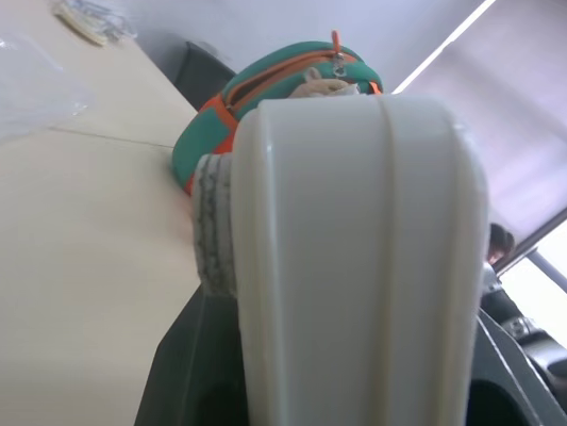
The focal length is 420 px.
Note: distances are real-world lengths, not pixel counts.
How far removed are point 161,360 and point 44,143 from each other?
28.7cm

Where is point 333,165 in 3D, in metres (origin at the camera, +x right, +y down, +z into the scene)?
(0.007, -0.007, 0.058)

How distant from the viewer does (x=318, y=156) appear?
0.193 ft

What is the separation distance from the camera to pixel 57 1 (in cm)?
53.1

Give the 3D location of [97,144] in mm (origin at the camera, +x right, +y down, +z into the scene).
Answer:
(-156, -57, 345)

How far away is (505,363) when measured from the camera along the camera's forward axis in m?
0.069

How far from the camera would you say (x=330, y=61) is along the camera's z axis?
38.1 cm

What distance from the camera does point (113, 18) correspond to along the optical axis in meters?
0.638

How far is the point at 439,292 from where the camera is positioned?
0.200 feet

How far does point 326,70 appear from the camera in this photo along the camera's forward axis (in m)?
0.374

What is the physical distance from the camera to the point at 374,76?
38.5 cm

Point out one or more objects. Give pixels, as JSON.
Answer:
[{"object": "white box", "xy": [352, 284]}, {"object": "backpack", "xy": [278, 83]}]
